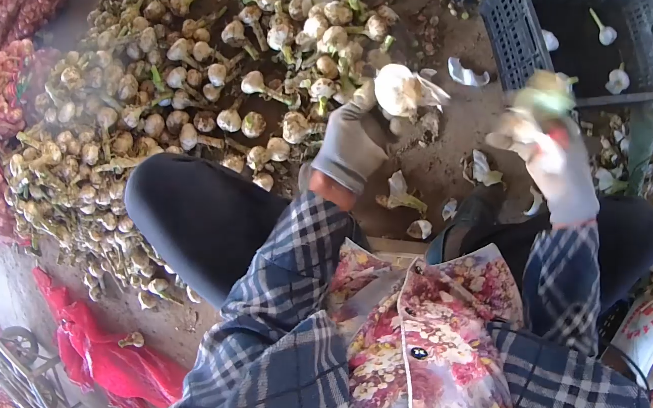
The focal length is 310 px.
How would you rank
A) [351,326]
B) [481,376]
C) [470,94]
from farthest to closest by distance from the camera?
[470,94] → [351,326] → [481,376]

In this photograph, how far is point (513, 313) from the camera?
357 millimetres

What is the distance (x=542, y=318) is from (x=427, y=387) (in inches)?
7.71

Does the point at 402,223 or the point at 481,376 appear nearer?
the point at 481,376

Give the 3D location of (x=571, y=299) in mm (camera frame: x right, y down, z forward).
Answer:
(267, 112, 255)

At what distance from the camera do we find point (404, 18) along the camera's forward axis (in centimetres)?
62.3

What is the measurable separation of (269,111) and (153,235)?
44.5 centimetres

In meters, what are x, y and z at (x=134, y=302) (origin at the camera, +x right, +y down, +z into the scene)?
(-0.723, 0.373, 0.968)

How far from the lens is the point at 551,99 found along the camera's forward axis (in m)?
0.232

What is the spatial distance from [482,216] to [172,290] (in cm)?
87.5

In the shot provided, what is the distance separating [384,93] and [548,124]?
17.3 cm

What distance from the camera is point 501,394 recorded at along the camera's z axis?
188 millimetres

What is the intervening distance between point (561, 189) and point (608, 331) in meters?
0.534

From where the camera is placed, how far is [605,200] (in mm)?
311

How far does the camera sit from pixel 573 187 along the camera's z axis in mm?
247

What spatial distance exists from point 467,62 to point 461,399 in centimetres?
68.1

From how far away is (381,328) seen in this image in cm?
31.8

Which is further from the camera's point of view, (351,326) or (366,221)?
(366,221)

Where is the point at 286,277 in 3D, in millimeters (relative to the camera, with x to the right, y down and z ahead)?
(-45, 81, 335)

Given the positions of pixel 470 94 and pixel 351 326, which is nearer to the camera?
pixel 351 326

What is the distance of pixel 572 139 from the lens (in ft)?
0.786

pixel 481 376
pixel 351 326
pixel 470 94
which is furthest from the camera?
pixel 470 94

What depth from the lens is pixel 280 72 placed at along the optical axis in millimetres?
689
